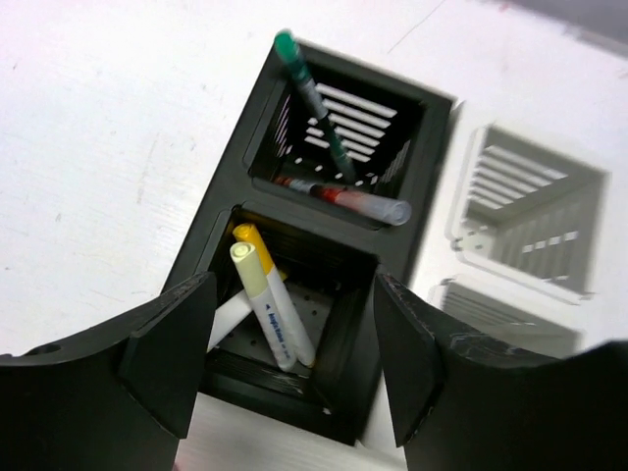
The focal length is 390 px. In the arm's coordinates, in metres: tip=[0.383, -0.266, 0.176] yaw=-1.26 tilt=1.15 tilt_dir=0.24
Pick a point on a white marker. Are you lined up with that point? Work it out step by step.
White marker: pixel (242, 252)
Spot straight below the gripper: (278, 301)
Error right in the picture ≈ -0.021 m
Error up in the picture ≈ 0.020 m
Picture right, in the arm's axes = (cos(yaw), sin(yaw)) = (cos(-1.26), sin(-1.26)) = (0.306, -0.952)
Picture up, in the arm's axes = (-sin(yaw), cos(yaw)) = (0.952, 0.306)
Move = error right · picture right + error up · picture up = -0.021 · (0.306, -0.952) + 0.020 · (0.952, 0.306) = (0.013, 0.026) m
Goal = tip + move = (0.383, -0.266) + (0.013, 0.026) = (0.396, -0.240) m
Distance to move = √(0.013² + 0.026²) = 0.029 m
Lined up (within 0.02 m)? 0.029 ≥ 0.02, so no
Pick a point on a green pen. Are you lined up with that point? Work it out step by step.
Green pen: pixel (288, 51)
Spot straight below the gripper: (278, 301)
Error right in the picture ≈ -0.002 m
Error up in the picture ≈ 0.117 m
Picture right, in the arm's axes = (cos(yaw), sin(yaw)) = (cos(-1.26), sin(-1.26)) = (0.306, -0.952)
Picture up, in the arm's axes = (-sin(yaw), cos(yaw)) = (0.952, 0.306)
Move = error right · picture right + error up · picture up = -0.002 · (0.306, -0.952) + 0.117 · (0.952, 0.306) = (0.111, 0.038) m
Goal = tip + move = (0.383, -0.266) + (0.111, 0.038) = (0.494, -0.228) m
Distance to move = √(0.111² + 0.038²) = 0.117 m
Lined up (within 0.02 m)? 0.117 ≥ 0.02, so no
